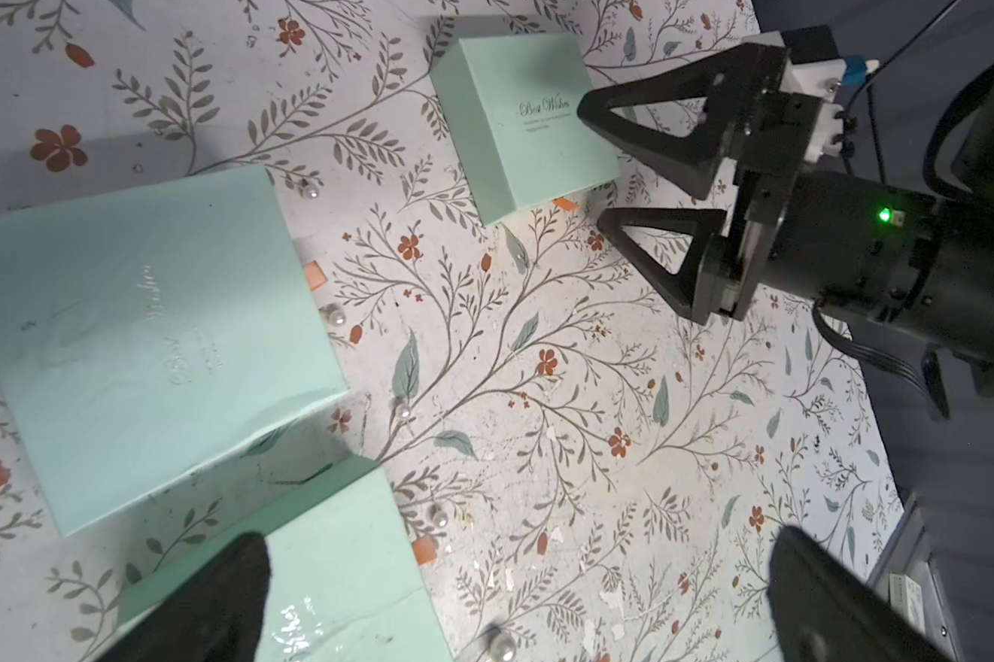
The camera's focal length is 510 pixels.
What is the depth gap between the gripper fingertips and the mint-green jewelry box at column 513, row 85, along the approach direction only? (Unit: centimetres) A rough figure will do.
23
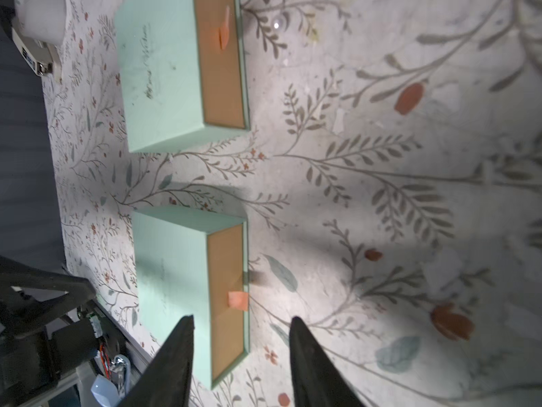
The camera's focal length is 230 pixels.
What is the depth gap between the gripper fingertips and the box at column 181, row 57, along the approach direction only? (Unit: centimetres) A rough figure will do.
7
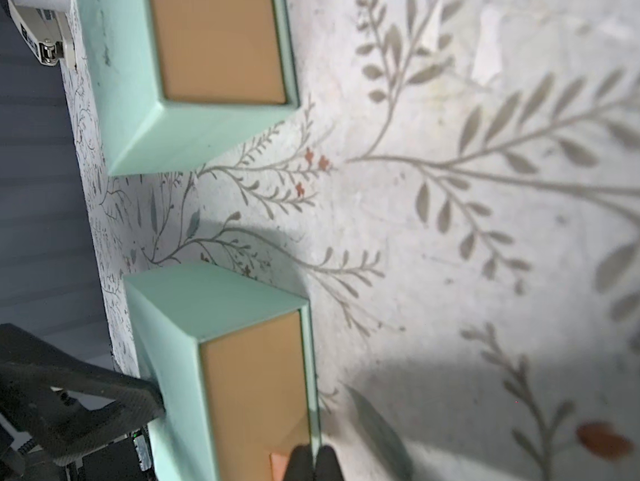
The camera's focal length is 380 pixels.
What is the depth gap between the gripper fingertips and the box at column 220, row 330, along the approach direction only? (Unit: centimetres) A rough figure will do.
2
